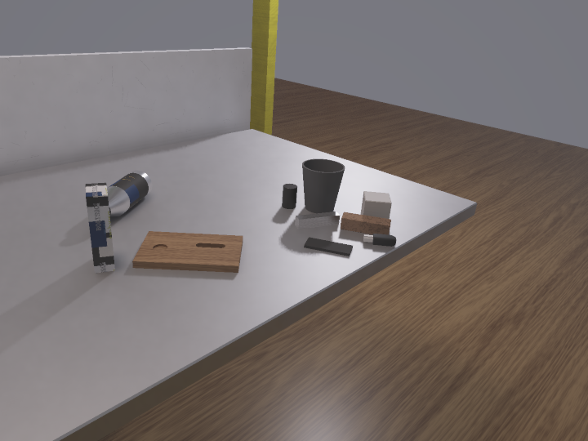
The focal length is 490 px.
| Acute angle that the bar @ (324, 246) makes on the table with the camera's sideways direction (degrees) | 16° |
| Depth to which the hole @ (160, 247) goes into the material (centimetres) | 0.3cm |
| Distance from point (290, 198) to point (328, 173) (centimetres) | 9.0cm |
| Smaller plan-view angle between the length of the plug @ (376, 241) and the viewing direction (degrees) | 88° |
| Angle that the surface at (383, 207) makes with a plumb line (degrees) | 0° |
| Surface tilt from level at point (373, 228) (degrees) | 89° |
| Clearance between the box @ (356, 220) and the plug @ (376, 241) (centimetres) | 1.7cm |
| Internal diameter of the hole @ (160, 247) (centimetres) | 2.1cm |
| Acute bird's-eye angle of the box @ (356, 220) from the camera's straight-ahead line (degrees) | 78° |
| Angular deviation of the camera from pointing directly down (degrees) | 65° |
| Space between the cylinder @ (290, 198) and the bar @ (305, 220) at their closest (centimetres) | 6.5cm |
